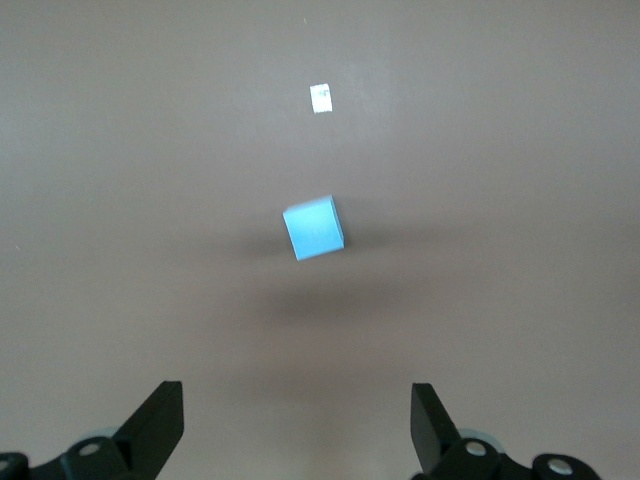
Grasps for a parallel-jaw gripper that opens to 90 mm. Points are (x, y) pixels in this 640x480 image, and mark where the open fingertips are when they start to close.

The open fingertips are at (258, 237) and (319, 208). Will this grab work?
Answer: No

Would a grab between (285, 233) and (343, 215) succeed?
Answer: Yes

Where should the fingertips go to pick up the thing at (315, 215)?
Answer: [[285, 234], [344, 217]]

